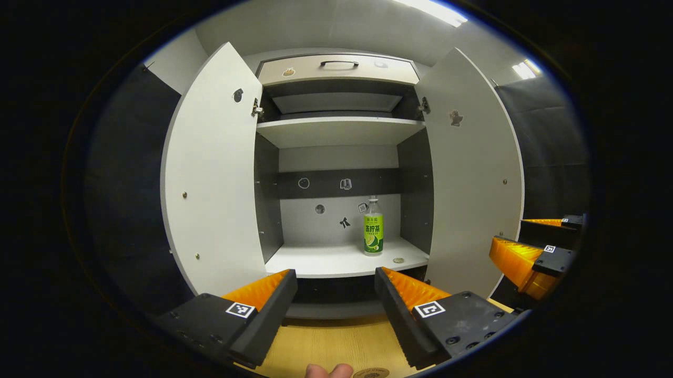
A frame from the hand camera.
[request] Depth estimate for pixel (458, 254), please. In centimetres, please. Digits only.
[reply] 28.5
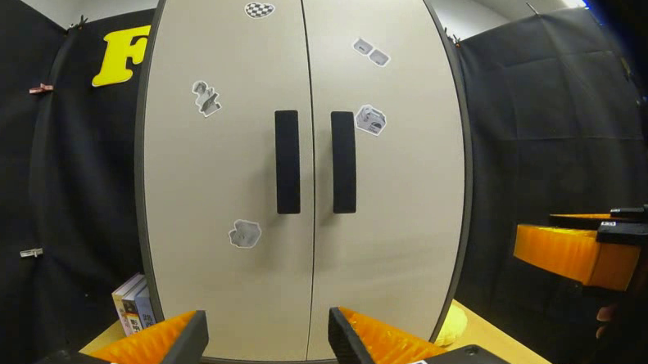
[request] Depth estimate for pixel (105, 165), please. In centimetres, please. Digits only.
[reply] 70.6
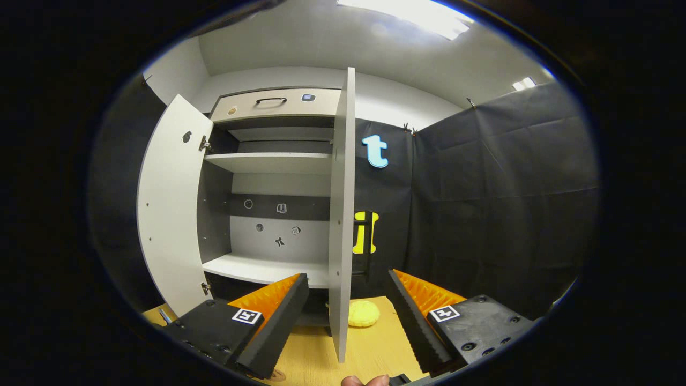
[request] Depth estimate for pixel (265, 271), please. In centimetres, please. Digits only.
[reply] 52.4
